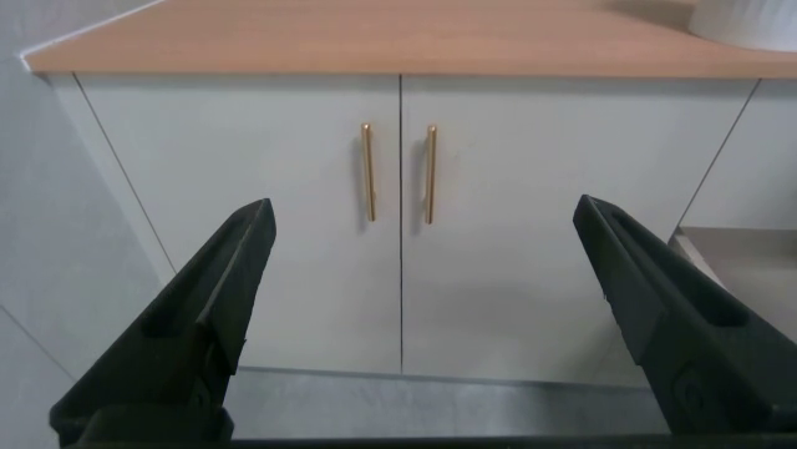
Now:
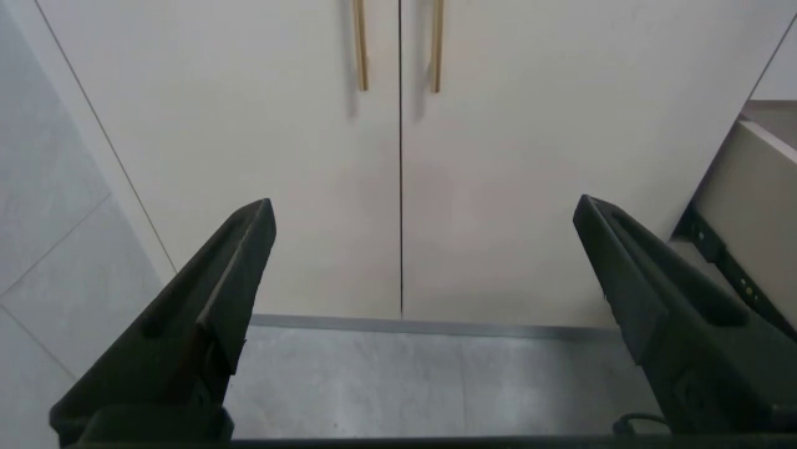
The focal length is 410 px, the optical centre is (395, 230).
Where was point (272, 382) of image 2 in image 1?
[288, 424]
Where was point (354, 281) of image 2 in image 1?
[361, 345]
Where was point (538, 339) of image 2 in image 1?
[522, 386]
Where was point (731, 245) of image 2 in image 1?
hidden
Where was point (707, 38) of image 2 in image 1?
[645, 186]
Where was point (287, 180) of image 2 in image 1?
[306, 273]
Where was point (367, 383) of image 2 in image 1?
[371, 426]
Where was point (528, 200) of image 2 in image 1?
[507, 290]
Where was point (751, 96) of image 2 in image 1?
[684, 224]
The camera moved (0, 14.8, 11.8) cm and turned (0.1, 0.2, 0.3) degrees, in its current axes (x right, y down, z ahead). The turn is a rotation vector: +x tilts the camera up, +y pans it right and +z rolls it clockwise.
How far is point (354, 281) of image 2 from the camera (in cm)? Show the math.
Match in image 1: (361, 345)
Lens distortion: small
Without the rotation = (361, 345) rotated by (-0.1, -0.2, -0.3) degrees = (360, 346)
Parallax in y = 346 - 281 = 65 px
Pixels from centre = 346 - 230 = 116 px
Depth = (focal length × move down - pixels from centre × move ahead) / parallax = (410 × 14.8 - 116 × 11.8) / 65 = (6068 - 1368.8) / 65 = 4699.2 / 65 = 72.3 cm
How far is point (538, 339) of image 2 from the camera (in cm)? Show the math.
Match in image 1: (522, 386)
Lens distortion: small
Without the rotation = (522, 386) rotated by (-0.1, -0.2, -0.3) degrees = (521, 386)
Parallax in y = 386 - 339 = 47 px
Pixels from centre = 386 - 230 = 156 px
Depth = (focal length × move down - pixels from centre × move ahead) / parallax = (410 × 14.8 - 156 × 11.8) / 47 = (6068 - 1840.8) / 47 = 4227.2 / 47 = 89.9 cm
